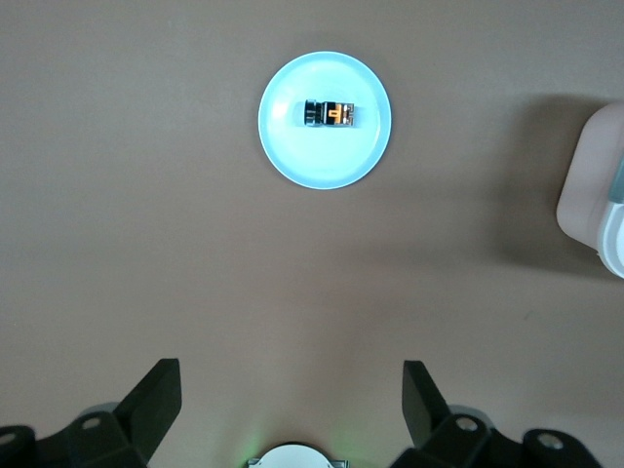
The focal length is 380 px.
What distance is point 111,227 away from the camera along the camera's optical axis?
59.2 cm

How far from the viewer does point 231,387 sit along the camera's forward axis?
661mm

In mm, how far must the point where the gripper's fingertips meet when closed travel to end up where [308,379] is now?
522

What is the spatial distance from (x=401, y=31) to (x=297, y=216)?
0.970 ft

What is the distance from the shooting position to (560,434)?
98 millimetres

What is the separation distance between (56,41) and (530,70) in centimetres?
66.2

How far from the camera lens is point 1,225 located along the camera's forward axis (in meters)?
0.595

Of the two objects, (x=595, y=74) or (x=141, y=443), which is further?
(x=595, y=74)

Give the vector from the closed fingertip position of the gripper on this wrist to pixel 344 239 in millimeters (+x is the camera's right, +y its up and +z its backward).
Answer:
(56, 60, -424)

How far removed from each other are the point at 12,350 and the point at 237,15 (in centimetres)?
66.8

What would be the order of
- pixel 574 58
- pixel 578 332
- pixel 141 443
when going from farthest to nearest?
pixel 578 332 > pixel 574 58 > pixel 141 443

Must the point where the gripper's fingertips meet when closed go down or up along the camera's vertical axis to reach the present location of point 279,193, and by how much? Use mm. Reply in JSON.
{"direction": "up", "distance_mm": 130}

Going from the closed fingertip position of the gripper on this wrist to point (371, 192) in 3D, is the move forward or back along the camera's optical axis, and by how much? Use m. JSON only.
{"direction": "forward", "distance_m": 0.404}

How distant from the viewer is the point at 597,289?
1.958ft

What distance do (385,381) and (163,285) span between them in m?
0.408

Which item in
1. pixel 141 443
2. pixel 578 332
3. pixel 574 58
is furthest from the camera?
pixel 578 332

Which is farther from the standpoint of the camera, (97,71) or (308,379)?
(308,379)

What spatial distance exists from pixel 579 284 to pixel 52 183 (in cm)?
84.0

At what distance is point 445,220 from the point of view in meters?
0.576

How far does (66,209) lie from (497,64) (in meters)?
0.673

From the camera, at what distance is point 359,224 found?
581 mm

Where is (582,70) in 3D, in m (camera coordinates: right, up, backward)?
(0.369, 0.231, -0.517)

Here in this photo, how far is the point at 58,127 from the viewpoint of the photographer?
0.554m

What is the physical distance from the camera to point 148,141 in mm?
557

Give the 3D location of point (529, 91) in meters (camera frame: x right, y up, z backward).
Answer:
(0.301, 0.206, -0.526)

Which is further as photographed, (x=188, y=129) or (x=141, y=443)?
(x=188, y=129)

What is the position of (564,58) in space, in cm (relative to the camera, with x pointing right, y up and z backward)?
(34.1, 24.6, -51.4)
